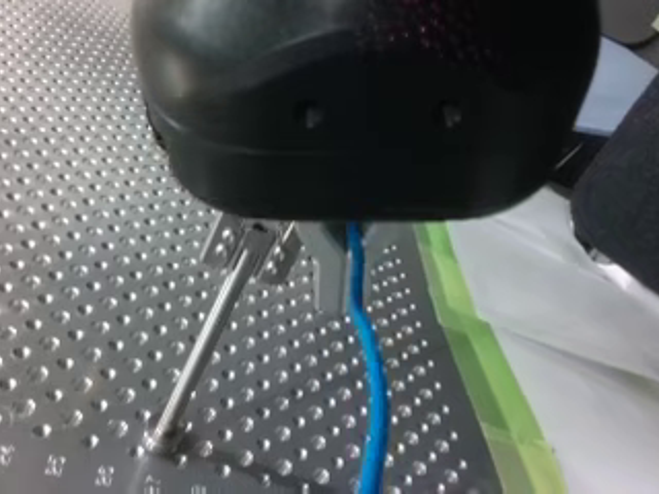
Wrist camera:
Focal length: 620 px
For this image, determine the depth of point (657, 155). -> 79.8 centimetres or so.
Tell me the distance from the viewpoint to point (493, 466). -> About 36.5 centimetres.
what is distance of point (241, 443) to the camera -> The depth is 29.6 centimetres.
